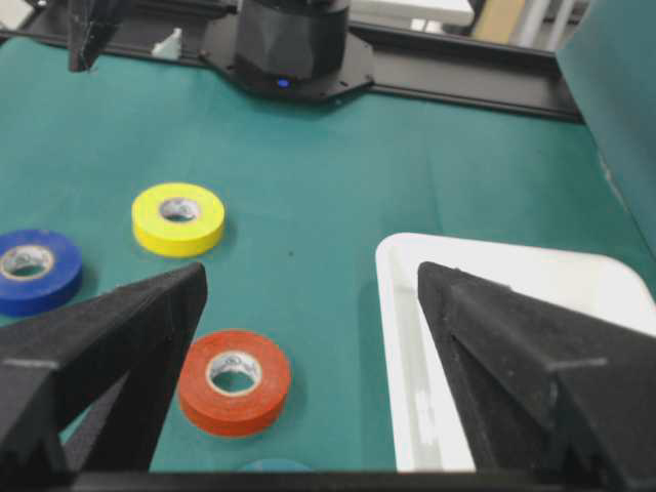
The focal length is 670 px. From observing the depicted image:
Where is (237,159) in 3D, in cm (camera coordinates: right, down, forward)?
(-8.0, -8.8, 60.8)

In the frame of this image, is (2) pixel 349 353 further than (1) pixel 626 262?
No

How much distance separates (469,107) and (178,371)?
0.676 metres

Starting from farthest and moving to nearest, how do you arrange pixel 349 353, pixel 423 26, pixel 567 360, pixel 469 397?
pixel 423 26, pixel 349 353, pixel 469 397, pixel 567 360

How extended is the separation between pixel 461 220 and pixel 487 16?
6.591ft

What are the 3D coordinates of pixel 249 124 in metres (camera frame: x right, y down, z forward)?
(-0.073, -0.128, 0.651)

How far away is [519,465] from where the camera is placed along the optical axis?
0.115 m

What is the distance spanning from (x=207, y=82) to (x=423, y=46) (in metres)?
0.293

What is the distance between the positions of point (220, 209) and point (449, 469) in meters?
0.261

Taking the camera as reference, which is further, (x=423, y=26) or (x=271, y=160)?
(x=423, y=26)

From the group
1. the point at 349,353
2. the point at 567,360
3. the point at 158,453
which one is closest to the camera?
the point at 567,360

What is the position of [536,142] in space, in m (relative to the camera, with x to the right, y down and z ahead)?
(0.231, -0.123, 0.725)

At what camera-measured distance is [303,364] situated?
45.5 cm

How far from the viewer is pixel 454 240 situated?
513 mm

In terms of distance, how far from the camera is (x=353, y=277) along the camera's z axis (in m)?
0.523

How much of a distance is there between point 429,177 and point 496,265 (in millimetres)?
149

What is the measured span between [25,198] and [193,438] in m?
0.251

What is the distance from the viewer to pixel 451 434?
431 mm

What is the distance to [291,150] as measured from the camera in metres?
0.633

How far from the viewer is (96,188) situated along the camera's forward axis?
0.546 meters

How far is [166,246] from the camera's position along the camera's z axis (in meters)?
0.501

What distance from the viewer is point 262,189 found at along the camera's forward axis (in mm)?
583
